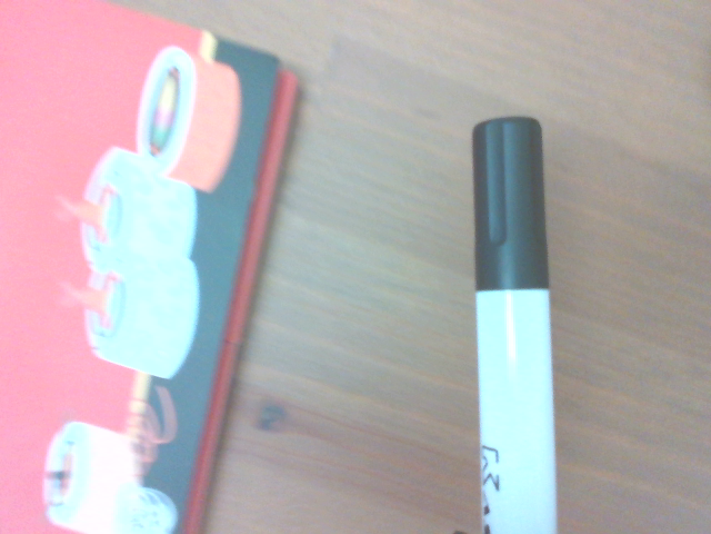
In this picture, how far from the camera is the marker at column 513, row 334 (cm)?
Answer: Depth: 12.7 cm.
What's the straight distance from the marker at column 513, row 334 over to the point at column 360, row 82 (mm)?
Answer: Approximately 78 mm.
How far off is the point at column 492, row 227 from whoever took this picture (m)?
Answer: Approximately 0.131 m.
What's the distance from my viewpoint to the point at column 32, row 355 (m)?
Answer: It's roughly 0.167 m from the lens.
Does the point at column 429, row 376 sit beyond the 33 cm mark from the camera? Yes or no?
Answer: No.
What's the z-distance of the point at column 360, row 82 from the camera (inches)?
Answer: It's 6.7 in away.
